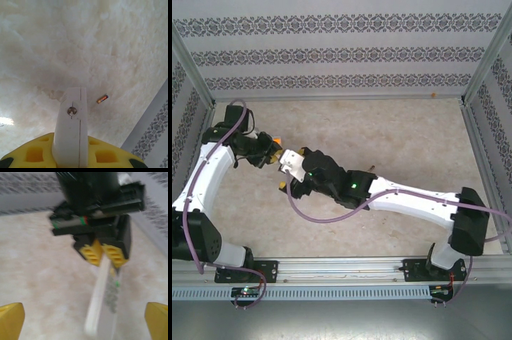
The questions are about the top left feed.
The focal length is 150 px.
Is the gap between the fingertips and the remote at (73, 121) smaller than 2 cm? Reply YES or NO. NO.
